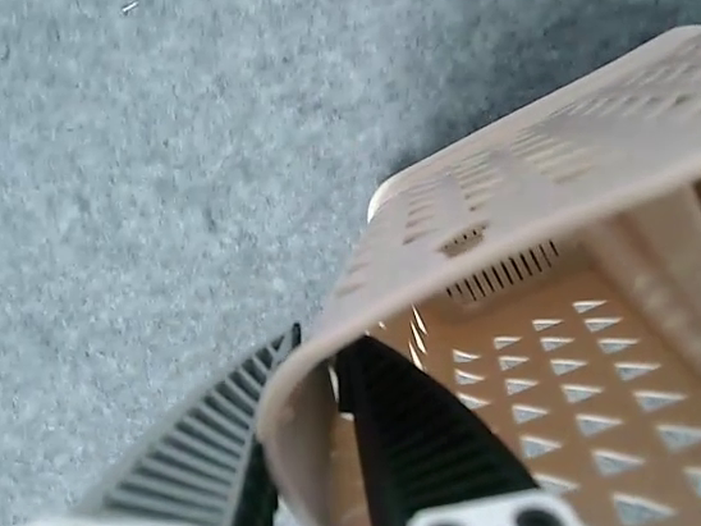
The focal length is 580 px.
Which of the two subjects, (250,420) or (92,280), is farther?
(92,280)

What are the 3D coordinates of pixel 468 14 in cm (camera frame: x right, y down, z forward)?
(4.6, -9.7, 22.6)

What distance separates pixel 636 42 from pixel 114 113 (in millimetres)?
229

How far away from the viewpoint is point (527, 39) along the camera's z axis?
0.726 ft

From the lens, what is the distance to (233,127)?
0.863ft

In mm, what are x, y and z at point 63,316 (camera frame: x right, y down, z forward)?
(-151, 28, 309)

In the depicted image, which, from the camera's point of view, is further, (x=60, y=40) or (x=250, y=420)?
(x=60, y=40)

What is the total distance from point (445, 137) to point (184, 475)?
0.598 ft

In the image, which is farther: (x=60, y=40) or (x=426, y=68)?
(x=60, y=40)

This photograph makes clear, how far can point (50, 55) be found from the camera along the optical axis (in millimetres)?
284

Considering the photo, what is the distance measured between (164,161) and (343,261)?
0.10 meters

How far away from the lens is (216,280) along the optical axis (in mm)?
280

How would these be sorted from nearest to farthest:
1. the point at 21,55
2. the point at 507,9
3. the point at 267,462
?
the point at 267,462 → the point at 507,9 → the point at 21,55

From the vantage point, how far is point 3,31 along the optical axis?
11.40 inches

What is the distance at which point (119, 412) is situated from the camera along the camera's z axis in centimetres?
30.9

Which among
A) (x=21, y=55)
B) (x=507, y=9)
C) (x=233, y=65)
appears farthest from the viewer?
(x=21, y=55)

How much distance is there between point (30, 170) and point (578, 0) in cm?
26.7

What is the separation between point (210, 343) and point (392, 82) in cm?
15.1

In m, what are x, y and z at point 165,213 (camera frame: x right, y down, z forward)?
(-0.089, -0.024, 0.281)

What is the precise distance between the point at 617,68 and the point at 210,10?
17.1 cm

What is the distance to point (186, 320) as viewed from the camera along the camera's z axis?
28.8 cm

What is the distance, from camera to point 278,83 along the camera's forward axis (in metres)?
0.25

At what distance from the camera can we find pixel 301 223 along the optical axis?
0.860ft
